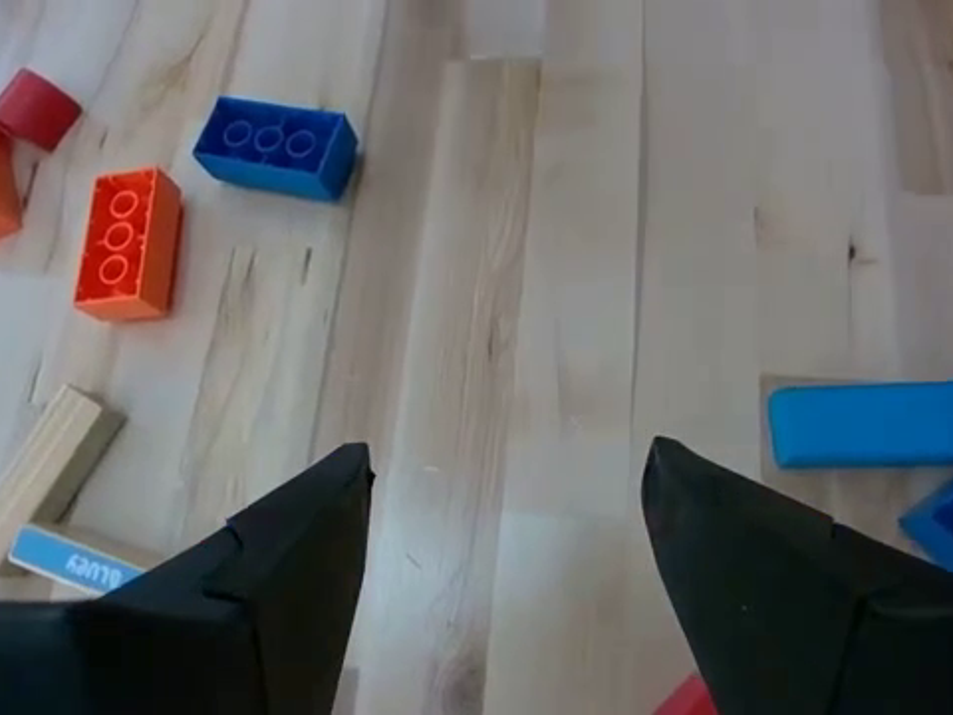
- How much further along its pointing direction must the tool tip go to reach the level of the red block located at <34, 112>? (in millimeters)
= 246
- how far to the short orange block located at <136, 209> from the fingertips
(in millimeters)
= 238
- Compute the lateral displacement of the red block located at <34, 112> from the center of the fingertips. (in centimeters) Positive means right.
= -21.7
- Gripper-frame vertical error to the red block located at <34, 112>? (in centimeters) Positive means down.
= -6.5
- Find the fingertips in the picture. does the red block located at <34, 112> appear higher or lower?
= higher
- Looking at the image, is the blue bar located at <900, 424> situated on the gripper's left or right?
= right
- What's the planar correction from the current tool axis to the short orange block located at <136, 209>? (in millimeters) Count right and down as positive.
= [-145, -23]
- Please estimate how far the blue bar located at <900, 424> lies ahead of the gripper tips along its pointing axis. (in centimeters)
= 8.6
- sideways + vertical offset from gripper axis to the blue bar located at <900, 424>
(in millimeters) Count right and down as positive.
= [133, 31]
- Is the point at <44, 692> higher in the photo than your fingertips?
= no
